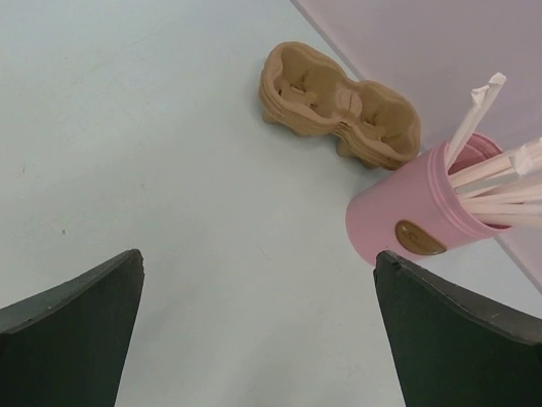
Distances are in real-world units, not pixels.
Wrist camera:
point 208,351 / point 164,304 distance: 59 millimeters.
distance camera to point 303,230: 460 millimeters.
depth diff point 470,165 - point 208,351: 70 millimeters.
distance camera to point 51,276: 336 millimeters.
